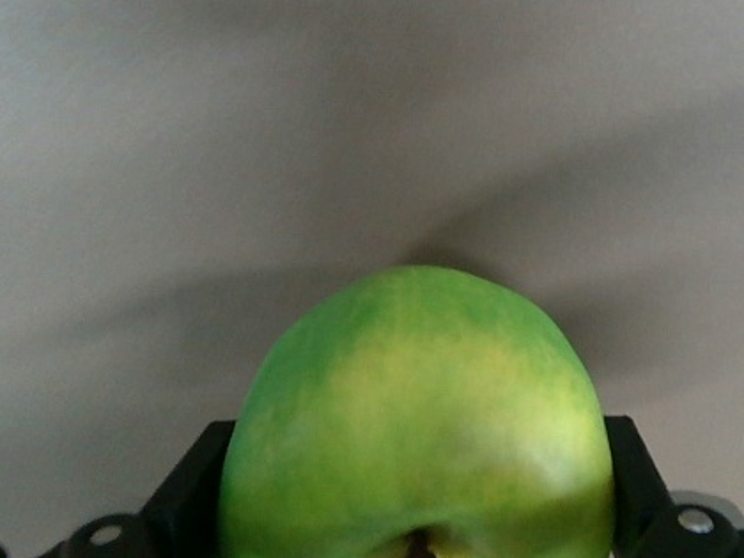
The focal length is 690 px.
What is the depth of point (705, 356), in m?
0.199
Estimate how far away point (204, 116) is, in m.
0.166
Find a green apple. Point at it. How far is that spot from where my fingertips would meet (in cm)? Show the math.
Where the fingertips would meet: at (421, 438), depth: about 16.4 cm
Green apple: at (420, 459), depth: about 11.1 cm
Forward = object depth - fingertip depth = 11.1 - 16.4 = -5.3 cm
Right of the fingertips: about 0.3 cm
Down from the fingertips: about -1.6 cm
Straight-line distance = sqrt(forward^2 + right^2 + down^2) = sqrt((-5.3)^2 + 0.3^2 + (-1.6)^2) = 5.5 cm
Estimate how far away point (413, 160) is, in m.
0.172
